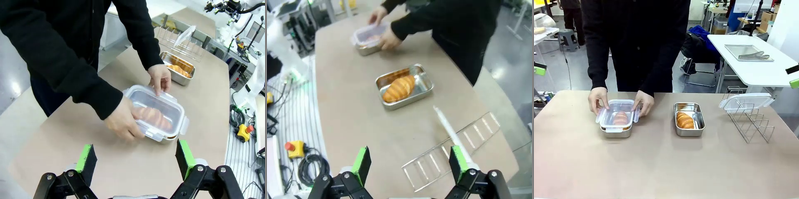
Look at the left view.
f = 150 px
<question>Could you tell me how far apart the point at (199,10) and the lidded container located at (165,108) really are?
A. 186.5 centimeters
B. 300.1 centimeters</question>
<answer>B</answer>
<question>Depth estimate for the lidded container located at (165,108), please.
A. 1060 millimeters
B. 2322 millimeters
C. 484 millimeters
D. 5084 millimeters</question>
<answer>C</answer>
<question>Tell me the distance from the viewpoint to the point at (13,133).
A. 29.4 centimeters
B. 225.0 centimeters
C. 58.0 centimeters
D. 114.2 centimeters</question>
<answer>D</answer>
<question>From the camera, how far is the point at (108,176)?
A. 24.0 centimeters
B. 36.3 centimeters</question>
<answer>B</answer>
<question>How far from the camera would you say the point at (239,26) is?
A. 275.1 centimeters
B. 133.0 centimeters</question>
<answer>B</answer>
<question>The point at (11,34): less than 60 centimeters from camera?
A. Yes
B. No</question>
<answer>A</answer>
